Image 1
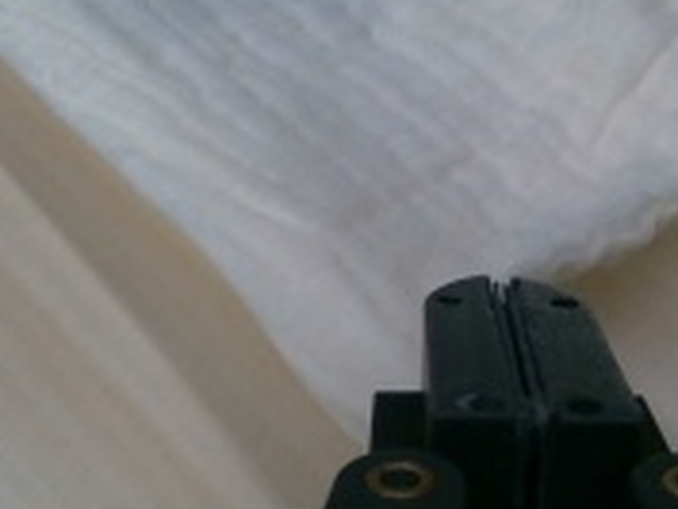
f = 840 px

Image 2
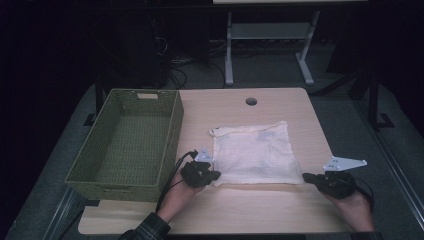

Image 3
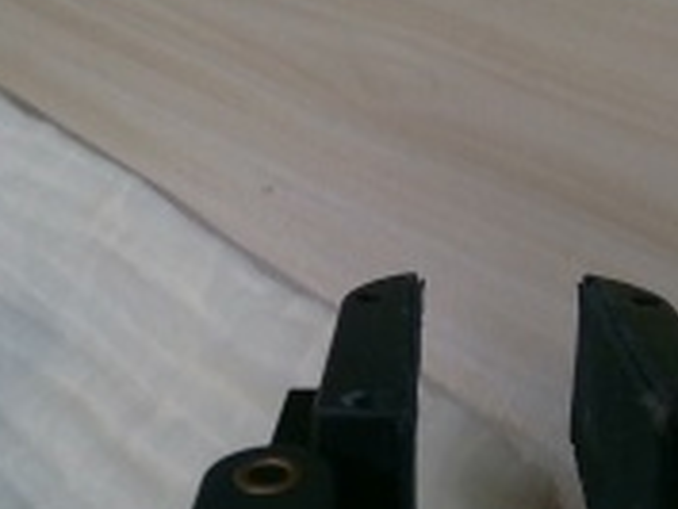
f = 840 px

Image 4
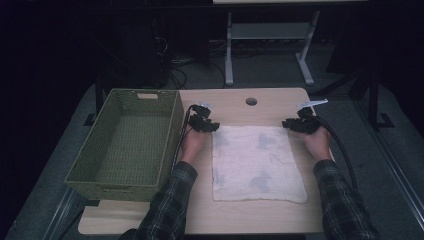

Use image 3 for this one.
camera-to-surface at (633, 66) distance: 167 millimetres
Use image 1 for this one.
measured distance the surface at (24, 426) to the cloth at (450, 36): 119 millimetres
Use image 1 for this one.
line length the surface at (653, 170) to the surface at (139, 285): 105 millimetres
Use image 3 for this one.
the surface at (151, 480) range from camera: 137 millimetres
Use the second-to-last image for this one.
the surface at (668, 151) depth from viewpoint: 155 millimetres
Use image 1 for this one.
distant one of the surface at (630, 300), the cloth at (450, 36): the cloth at (450, 36)
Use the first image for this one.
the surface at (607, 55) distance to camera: 180 millimetres
